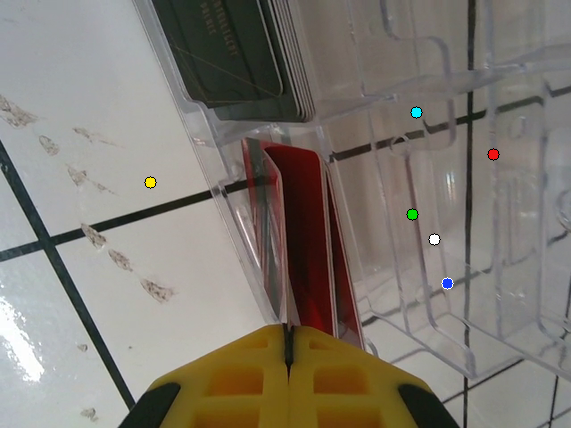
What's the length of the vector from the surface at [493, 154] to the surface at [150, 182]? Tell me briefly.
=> My estimate is 7.0 inches.
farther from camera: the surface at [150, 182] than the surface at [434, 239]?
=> no
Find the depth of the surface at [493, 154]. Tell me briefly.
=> About 7.6 inches from the camera.
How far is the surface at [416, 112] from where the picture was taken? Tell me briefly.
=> Somewhere near 6.6 inches.
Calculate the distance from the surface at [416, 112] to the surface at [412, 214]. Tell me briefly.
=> Just about 2.1 inches.
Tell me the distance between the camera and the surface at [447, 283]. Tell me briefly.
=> Roughly 8.4 inches.
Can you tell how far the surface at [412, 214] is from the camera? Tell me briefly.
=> Its depth is about 7.3 inches.
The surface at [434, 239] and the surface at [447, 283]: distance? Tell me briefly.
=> I get 1.4 inches.
